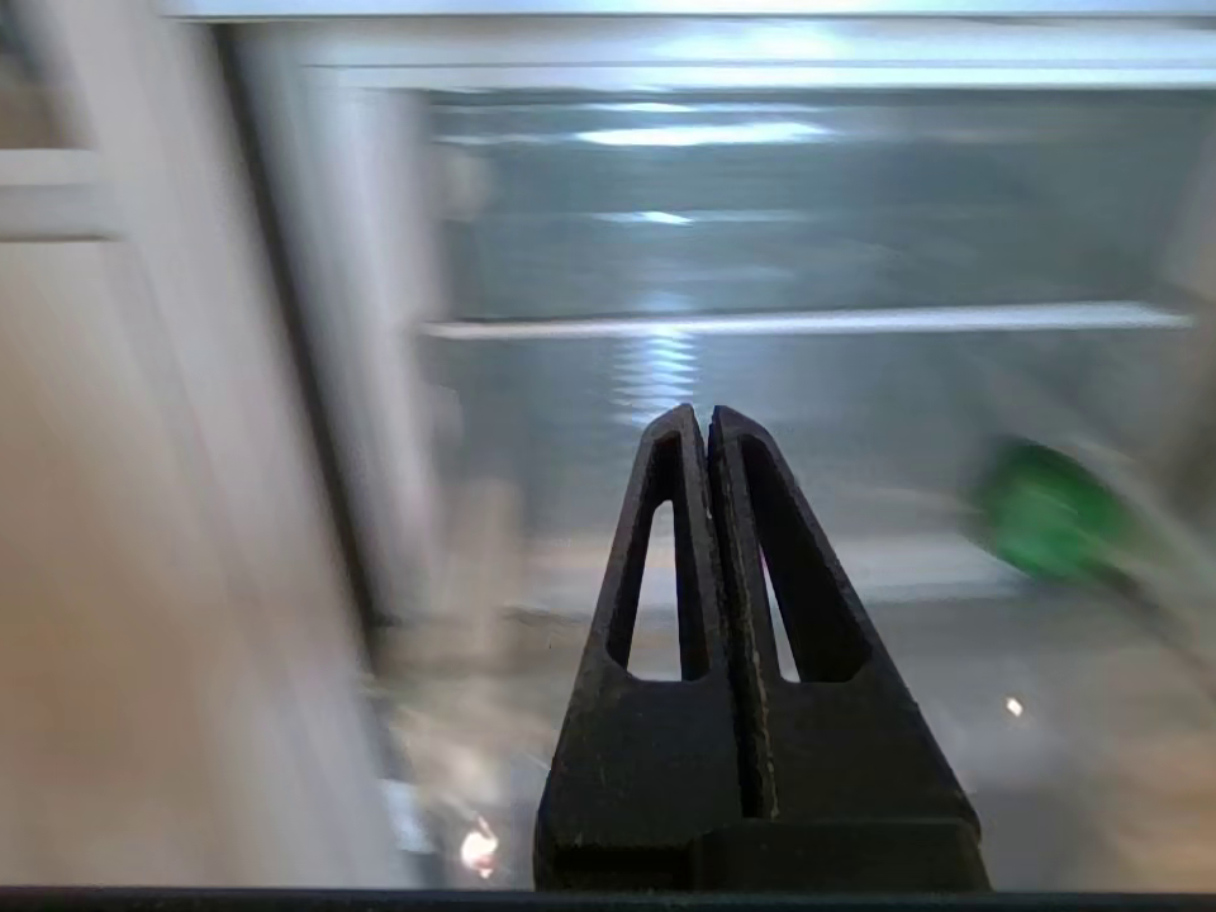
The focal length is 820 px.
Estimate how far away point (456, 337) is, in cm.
48.4
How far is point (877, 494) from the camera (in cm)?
59.7
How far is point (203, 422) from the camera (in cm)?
48.9
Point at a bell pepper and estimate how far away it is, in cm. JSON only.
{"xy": [1049, 518], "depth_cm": 50.9}
